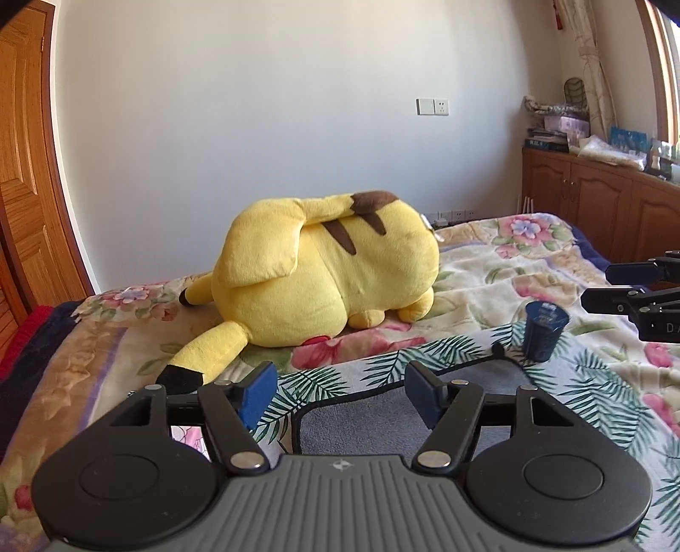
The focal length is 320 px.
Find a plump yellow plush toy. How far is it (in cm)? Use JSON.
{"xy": [327, 276], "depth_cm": 47.5}
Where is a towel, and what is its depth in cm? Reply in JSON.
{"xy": [383, 418], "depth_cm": 31.9}
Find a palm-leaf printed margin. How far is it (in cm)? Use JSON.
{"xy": [595, 395], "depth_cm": 29.3}
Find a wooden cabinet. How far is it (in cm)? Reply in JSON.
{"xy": [595, 204], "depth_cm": 104.7}
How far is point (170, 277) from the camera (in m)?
1.452
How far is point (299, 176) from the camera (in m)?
1.360
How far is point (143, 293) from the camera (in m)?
0.670
